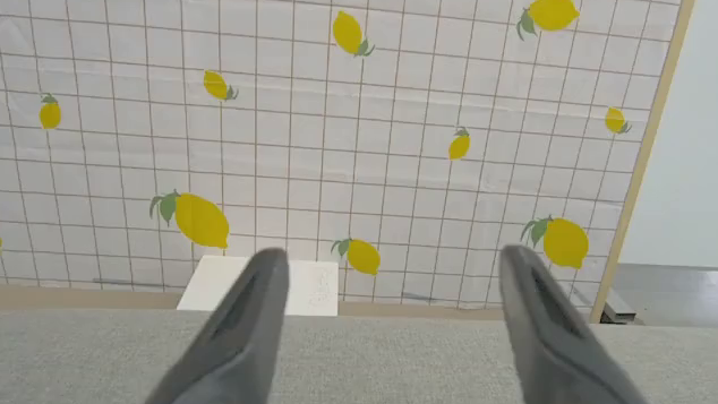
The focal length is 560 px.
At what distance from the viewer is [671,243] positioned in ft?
3.69

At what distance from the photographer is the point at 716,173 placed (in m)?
1.07

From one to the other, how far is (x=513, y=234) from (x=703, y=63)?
0.48 metres

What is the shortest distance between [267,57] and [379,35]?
0.522 feet

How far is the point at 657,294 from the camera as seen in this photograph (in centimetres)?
117.5

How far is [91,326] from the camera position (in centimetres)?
37.3

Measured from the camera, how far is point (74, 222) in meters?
0.87

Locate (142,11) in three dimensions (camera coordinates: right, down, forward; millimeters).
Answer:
(-291, -256, 760)

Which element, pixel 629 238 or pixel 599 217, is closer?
pixel 599 217

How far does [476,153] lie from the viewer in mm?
855

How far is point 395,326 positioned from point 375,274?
21.38 inches

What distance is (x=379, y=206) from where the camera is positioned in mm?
882

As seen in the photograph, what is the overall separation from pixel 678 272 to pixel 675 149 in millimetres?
284

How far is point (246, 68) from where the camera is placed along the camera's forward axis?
0.80m

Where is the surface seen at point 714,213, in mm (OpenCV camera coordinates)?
(717, 22, 1103)

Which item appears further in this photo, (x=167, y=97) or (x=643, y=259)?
(x=643, y=259)

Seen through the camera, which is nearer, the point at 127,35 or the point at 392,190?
the point at 127,35

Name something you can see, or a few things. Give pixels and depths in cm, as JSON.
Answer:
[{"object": "lemon-print wall panel", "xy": [212, 66], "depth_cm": 79.1}]
